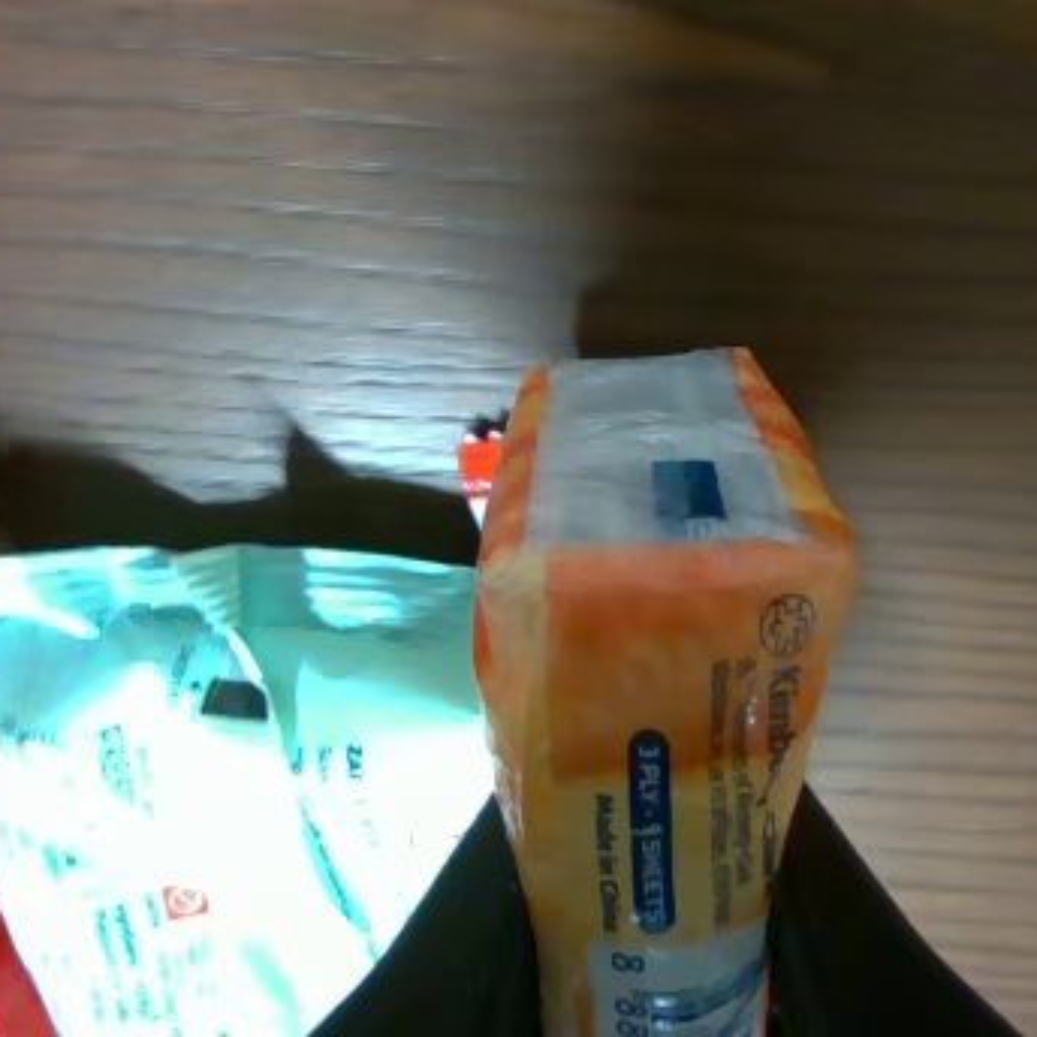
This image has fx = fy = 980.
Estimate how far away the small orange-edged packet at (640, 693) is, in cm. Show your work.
True size ≈ 2.3 cm
Edge pixels: (483, 693), (821, 693)
Size in pixels = 821 − 483 = 338 px
Distance from the camera = focal length × true size ÷ size in pixels = 980 × 2.3 ÷ 338 = 6.7 cm
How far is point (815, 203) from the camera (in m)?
0.113
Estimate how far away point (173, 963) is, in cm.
12.7
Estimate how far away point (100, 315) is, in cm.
12.0
